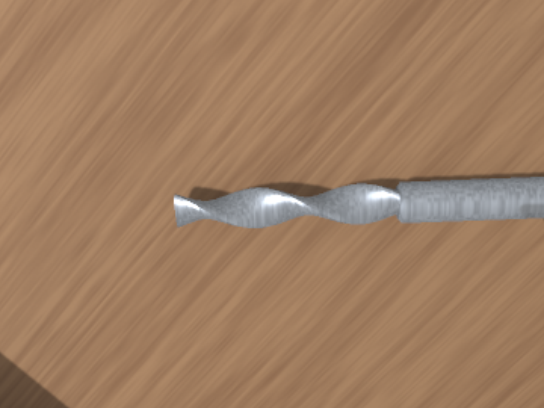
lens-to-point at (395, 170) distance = 22.1cm
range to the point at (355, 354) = 24.3cm
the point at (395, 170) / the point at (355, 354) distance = 5.5cm
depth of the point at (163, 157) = 21.9cm
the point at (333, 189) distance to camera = 22.1cm
